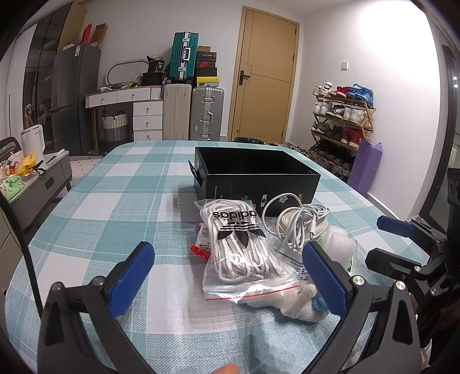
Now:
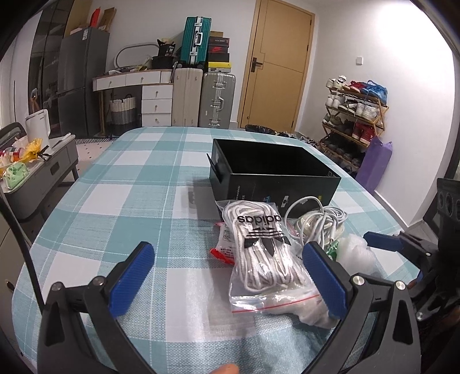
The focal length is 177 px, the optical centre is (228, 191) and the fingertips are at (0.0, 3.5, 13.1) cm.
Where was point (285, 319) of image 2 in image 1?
[267, 312]
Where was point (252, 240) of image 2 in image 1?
[226, 233]
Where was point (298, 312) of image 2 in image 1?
[279, 304]
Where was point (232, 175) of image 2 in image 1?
[208, 176]
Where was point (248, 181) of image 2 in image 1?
[225, 182]
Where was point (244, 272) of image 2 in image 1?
[218, 262]
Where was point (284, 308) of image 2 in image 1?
[262, 299]
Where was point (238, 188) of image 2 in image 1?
[215, 188]
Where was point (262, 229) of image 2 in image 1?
[236, 223]
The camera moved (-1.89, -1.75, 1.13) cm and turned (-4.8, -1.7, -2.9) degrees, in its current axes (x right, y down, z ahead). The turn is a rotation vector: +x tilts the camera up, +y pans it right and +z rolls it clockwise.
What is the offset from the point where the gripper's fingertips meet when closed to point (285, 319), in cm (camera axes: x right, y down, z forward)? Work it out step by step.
Match in image 1: (267, 312)
Lens distortion: too large to triangulate
Depth by eye: about 12.5 cm
Right of the camera: about 5.2 cm
Down from the camera: about 11.7 cm
From the fingertips = (right, down, depth) - fingertips = (5.2, 11.7, 12.5) - (0.0, 3.5, 13.1) = (5.2, 8.2, -0.6) cm
If I closed now, would that point be between the fingertips? no
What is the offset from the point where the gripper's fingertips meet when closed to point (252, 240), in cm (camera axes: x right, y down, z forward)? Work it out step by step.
Match in image 1: (226, 233)
Lens distortion: small
Corrected for the turn = (226, 233) rotated by (4.8, 1.7, 2.9) degrees = (230, 218)
Shift in x = 230 - 252 = -22 px
Pixels from centre = 230 - 228 = 2 px
Depth = (focal length * move right - pixels from centre * move ahead) / shift = (177 * (-1.89) - 2 * 1.13) / (-22) = (-334.53 - 2.26) / (-22) = -336.79 / (-22) = 15.3 cm
Right of the camera: about 2.1 cm
Down from the camera: about 4.4 cm
From the fingertips = (right, down, depth) - fingertips = (2.1, 4.4, 15.3) - (0.0, 3.5, 13.1) = (2.1, 0.9, 2.2) cm
If I closed now, would that point be between the fingertips? no
